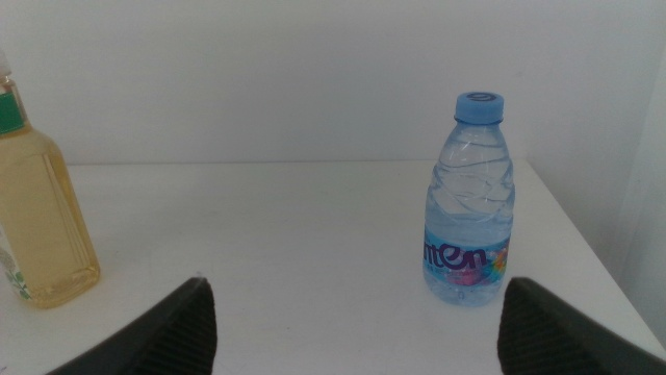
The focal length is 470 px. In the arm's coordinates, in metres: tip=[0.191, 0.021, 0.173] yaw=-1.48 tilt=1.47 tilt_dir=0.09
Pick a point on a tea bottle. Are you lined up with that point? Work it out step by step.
Tea bottle: at (36, 219)
Where the gripper would land if it went straight down: below the picture
Error right in the picture ≈ -0.236 m
Error up in the picture ≈ 0.222 m
Picture right, in the arm's axes = (cos(yaw), sin(yaw)) = (cos(-1.48), sin(-1.48)) = (0.091, -0.996)
Picture up, in the arm's axes = (-sin(yaw), cos(yaw)) = (0.996, 0.091)
Move = error right × picture right + error up × picture up = -0.236 × (0.091, -0.996) + 0.222 × (0.996, 0.091) = (0.200, 0.255) m
New position = tip + move = (0.191, 0.021) + (0.200, 0.255) = (0.391, 0.276) m
Distance to move = √(0.200² + 0.255²) = 0.324 m
Lined up (within 0.02 m)? 0.324 ≥ 0.02, so no
